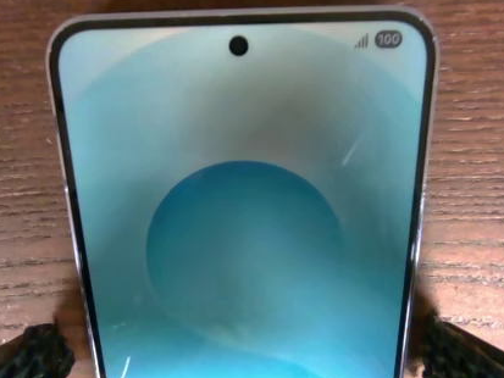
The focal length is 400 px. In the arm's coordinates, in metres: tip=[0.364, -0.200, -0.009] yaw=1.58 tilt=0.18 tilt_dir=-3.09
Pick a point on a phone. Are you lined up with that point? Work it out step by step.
Phone: at (243, 114)
Going straight down, the gripper lands at: (244, 344)
Error right in the image ≈ -0.001 m
Error up in the image ≈ 0.054 m
Image right, in the arm's axes = (cos(yaw), sin(yaw)) = (cos(1.58), sin(1.58)) = (-0.009, 1.000)
Image up, in the arm's axes = (-sin(yaw), cos(yaw)) = (-1.000, -0.009)
Move = error right · image right + error up · image up = -0.001 · (-0.009, 1.000) + 0.054 · (-1.000, -0.009) = (-0.054, -0.001) m
New position = tip + move = (0.364, -0.200) + (-0.054, -0.001) = (0.310, -0.201) m
Length of the move = √((-0.054)² + (-0.001)²) = 0.054 m
Lined up (within 0.02 m)? 0.054 ≥ 0.02, so no
